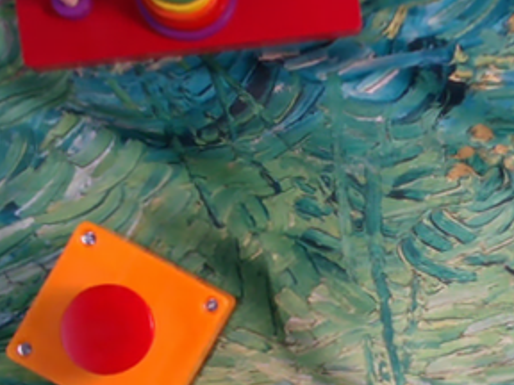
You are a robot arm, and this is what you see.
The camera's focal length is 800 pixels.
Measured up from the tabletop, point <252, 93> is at 0.0 cm.
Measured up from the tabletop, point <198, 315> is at 6.2 cm.
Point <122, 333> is 8.3 cm above the tabletop.
